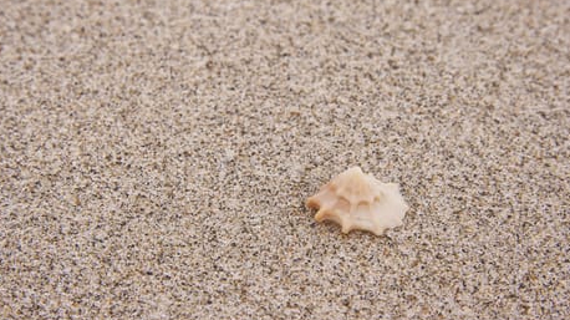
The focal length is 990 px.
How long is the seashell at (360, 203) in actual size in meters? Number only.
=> 0.030
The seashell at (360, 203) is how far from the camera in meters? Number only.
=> 0.294
